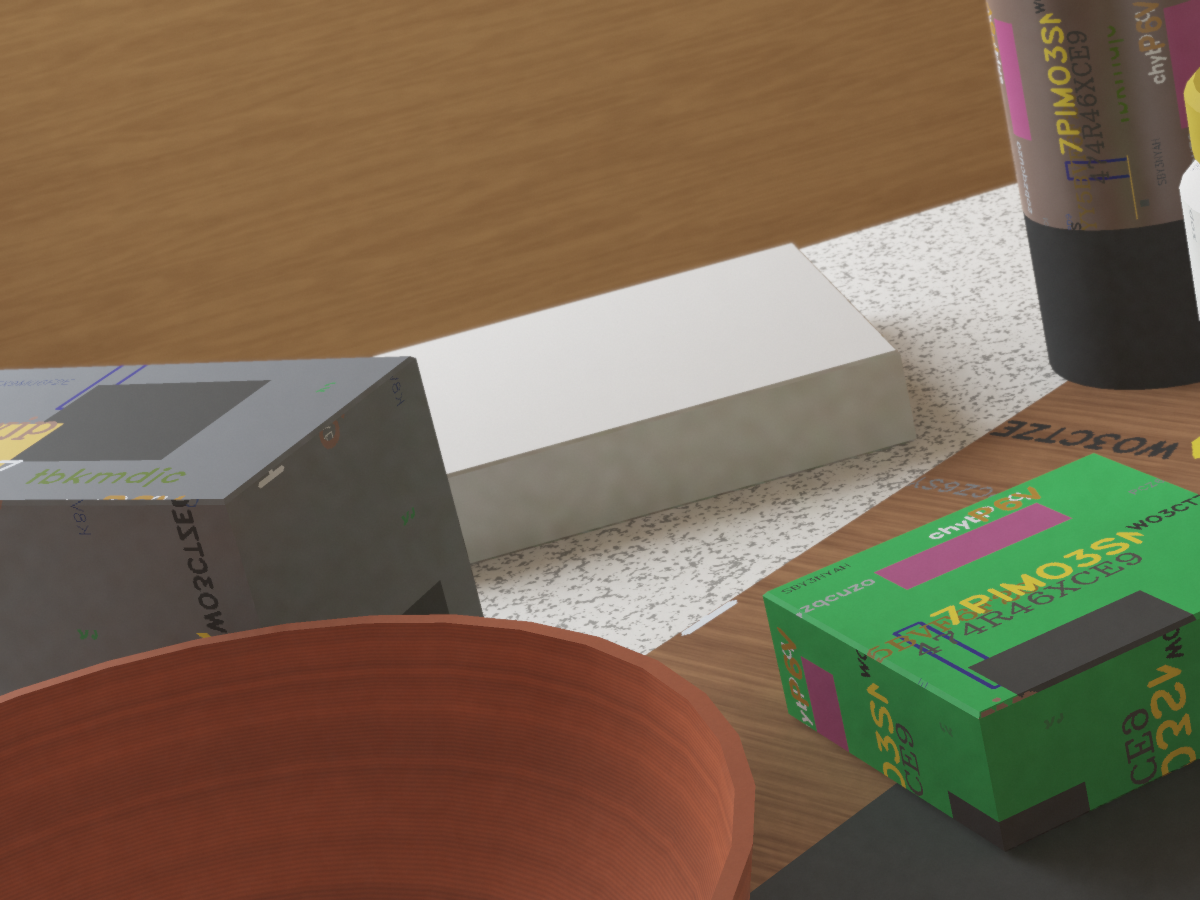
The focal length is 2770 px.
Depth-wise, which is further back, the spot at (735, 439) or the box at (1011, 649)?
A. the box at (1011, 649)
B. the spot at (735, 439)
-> B. the spot at (735, 439)
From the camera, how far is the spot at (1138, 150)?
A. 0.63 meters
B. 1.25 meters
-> A. 0.63 meters
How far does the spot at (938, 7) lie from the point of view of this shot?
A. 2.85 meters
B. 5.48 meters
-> A. 2.85 meters
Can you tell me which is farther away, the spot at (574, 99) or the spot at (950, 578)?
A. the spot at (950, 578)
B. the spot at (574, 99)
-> B. the spot at (574, 99)
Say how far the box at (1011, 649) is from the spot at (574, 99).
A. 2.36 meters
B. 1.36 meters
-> A. 2.36 meters
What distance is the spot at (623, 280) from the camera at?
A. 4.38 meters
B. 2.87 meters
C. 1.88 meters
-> B. 2.87 meters
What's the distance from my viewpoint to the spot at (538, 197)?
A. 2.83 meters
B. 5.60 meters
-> A. 2.83 meters
